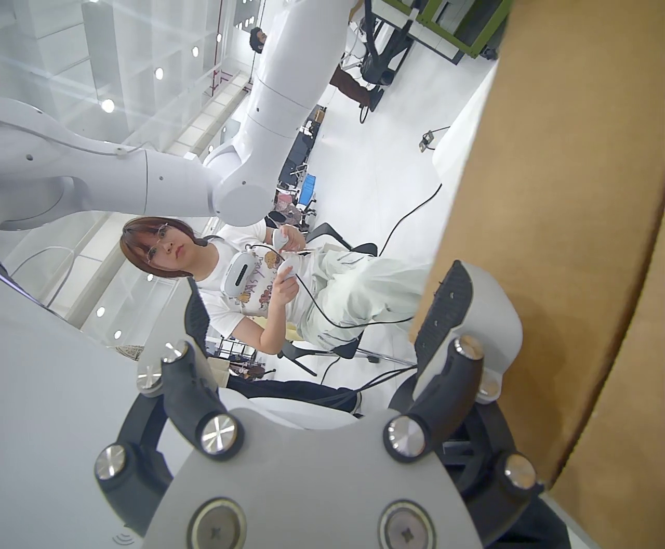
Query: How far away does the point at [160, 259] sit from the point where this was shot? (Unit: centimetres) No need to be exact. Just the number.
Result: 71
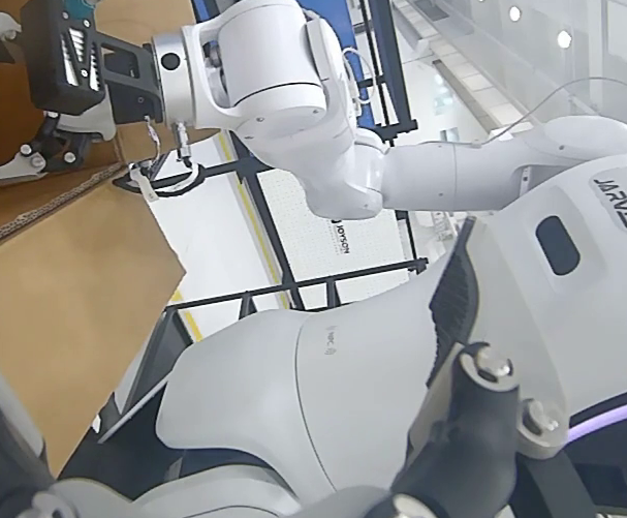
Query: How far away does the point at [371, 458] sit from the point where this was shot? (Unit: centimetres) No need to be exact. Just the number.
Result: 49
